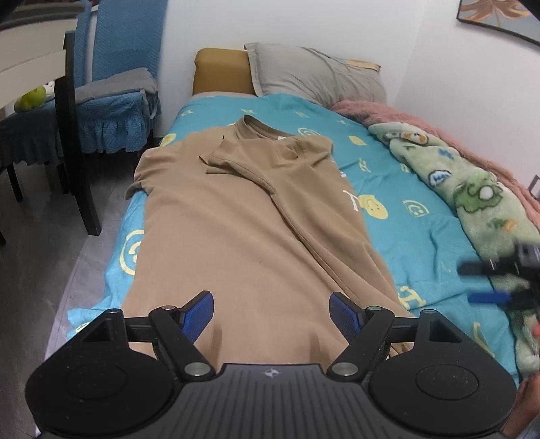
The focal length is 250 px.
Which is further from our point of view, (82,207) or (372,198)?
(82,207)

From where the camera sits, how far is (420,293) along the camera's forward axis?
299 millimetres

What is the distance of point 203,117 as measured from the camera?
632mm

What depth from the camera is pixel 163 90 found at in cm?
101.2

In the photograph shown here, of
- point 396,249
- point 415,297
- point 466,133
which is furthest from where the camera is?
point 466,133

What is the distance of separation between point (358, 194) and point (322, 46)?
99.1 cm

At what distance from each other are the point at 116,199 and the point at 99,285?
0.428 meters

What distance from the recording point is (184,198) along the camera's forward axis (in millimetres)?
339

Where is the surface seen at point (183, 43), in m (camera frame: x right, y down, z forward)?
(-0.414, -0.900, 0.864)

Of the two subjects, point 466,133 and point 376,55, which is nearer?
point 466,133

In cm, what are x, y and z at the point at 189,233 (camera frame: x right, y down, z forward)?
(-10.2, -0.3, 30.1)

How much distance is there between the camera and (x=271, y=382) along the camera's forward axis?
0.055m

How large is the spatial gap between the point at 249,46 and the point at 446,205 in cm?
97.7

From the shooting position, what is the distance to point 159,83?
3.234ft

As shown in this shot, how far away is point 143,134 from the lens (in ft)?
2.641

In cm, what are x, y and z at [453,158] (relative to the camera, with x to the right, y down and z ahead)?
(59.5, -25.3, 63.9)

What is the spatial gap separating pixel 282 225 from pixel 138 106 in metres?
0.760

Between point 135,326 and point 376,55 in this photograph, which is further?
point 376,55

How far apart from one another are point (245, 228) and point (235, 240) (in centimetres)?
2.7

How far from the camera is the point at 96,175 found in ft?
3.192

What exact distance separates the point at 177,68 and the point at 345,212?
1112 millimetres

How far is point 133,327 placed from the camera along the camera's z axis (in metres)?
0.082

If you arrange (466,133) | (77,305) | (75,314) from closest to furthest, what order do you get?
1. (75,314)
2. (77,305)
3. (466,133)
